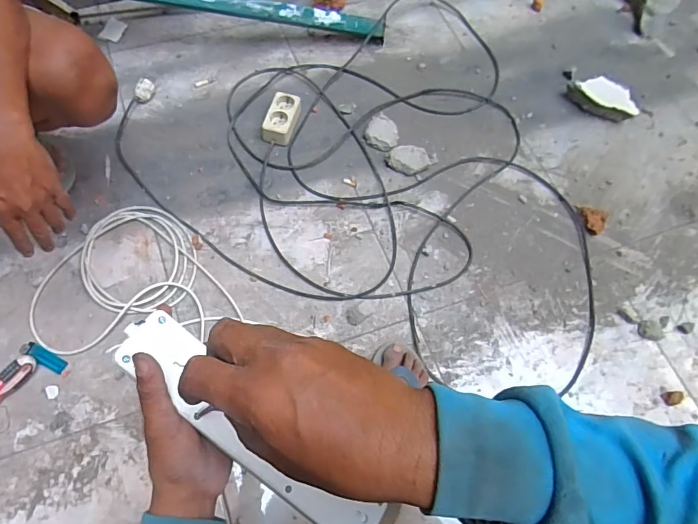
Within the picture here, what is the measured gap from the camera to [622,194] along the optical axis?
100.8cm

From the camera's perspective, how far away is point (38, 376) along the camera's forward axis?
0.691m

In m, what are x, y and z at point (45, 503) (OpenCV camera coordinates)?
(-0.452, 0.359, 0.628)

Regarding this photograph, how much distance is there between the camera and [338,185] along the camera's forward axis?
93.3 centimetres

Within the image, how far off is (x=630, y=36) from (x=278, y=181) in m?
0.996

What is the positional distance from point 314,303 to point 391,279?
150mm

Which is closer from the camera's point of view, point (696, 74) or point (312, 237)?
point (312, 237)

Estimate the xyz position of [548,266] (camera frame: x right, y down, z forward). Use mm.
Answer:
(379, 11, 922)

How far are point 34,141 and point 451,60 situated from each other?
0.915m

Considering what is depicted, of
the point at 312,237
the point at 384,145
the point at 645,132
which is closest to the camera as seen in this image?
the point at 312,237

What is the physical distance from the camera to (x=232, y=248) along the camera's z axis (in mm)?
843

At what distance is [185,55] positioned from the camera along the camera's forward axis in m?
1.036

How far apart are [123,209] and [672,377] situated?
3.418ft

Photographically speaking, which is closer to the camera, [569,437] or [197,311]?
[569,437]

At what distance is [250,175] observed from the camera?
2.987ft

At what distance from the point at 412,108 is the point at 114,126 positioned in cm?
63.5

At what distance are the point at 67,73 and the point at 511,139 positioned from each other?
85.2 centimetres

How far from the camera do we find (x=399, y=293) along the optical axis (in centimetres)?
84.7

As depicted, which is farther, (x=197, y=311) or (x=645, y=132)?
(x=645, y=132)

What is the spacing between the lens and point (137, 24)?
1.057m

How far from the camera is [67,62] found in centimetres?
55.4

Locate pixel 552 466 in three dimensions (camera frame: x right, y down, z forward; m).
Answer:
(0.090, 0.091, 0.210)

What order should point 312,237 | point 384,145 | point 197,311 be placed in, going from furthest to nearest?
point 384,145 > point 312,237 > point 197,311
